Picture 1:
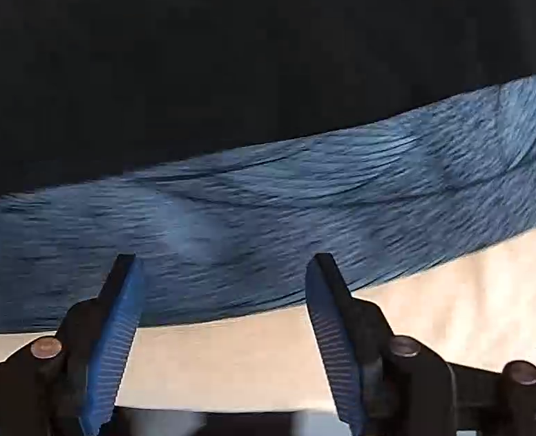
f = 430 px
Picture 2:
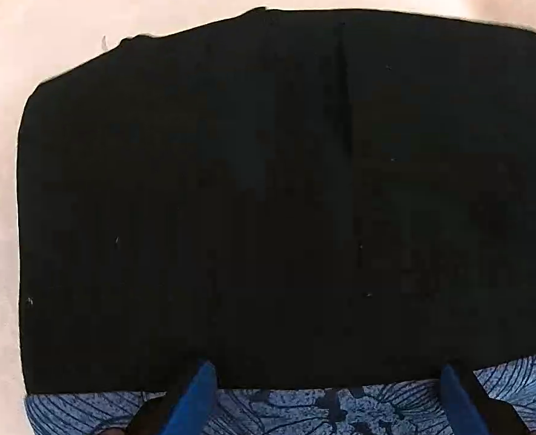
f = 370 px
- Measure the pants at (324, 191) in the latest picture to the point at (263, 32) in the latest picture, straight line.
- 0.096 m
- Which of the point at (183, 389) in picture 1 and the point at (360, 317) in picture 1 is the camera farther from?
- The point at (183, 389) in picture 1
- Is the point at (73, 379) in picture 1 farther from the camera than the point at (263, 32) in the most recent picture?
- Nope
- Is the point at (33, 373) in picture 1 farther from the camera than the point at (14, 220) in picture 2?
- Nope
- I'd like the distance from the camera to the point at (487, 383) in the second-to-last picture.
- 0.080 m
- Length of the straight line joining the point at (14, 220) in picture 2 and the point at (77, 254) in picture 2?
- 0.070 m
